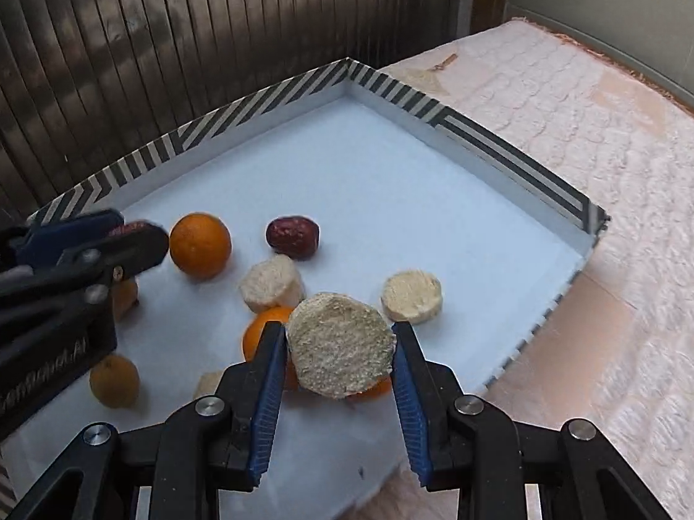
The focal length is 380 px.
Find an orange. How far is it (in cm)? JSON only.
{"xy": [198, 240], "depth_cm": 17.3}
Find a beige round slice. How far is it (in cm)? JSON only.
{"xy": [343, 346], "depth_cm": 10.9}
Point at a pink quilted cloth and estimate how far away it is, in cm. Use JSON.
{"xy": [648, 349], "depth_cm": 15.0}
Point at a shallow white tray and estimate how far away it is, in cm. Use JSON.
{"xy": [405, 184], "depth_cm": 23.1}
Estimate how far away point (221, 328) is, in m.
0.174
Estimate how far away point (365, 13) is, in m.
0.465
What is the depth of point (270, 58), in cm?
41.2
